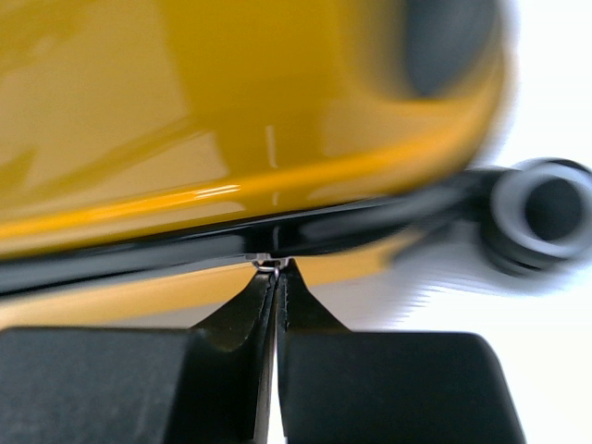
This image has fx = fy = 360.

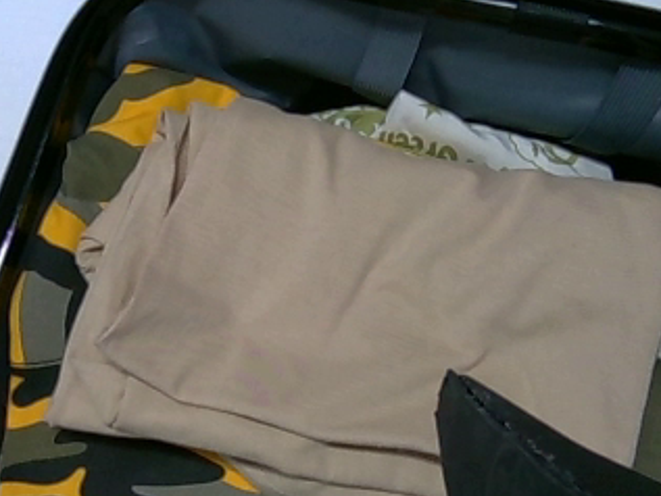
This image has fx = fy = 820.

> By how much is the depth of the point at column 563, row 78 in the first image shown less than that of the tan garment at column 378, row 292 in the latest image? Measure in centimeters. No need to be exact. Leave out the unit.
9
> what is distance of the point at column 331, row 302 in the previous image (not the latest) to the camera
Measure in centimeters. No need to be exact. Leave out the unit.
22
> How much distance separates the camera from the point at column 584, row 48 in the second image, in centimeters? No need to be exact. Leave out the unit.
37
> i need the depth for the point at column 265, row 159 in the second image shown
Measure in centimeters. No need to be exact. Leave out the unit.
35
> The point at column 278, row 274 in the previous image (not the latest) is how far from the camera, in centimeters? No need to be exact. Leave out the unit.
12
